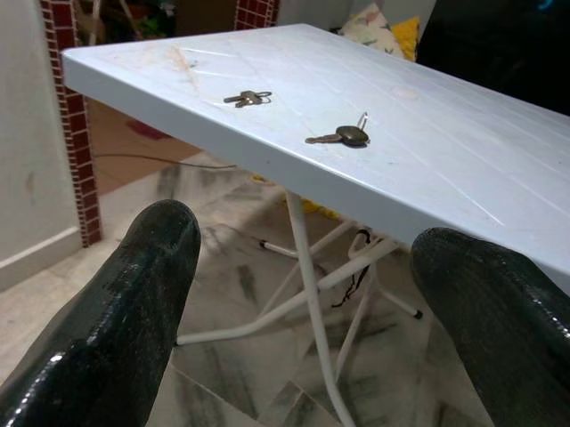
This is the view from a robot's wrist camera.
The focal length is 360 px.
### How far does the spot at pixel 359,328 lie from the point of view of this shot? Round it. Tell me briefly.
Measured from the camera, the spot at pixel 359,328 is 108 cm away.

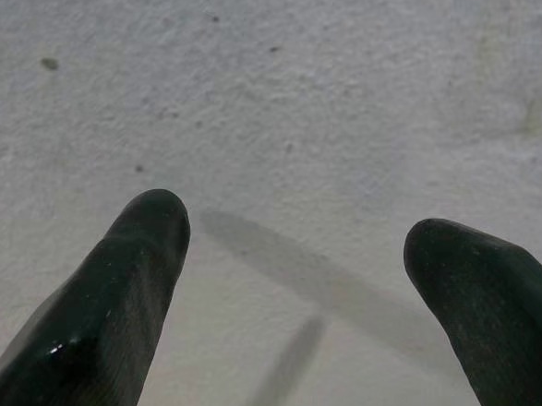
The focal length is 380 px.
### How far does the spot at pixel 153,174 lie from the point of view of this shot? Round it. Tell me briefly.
Measured from the camera, the spot at pixel 153,174 is 11 cm away.

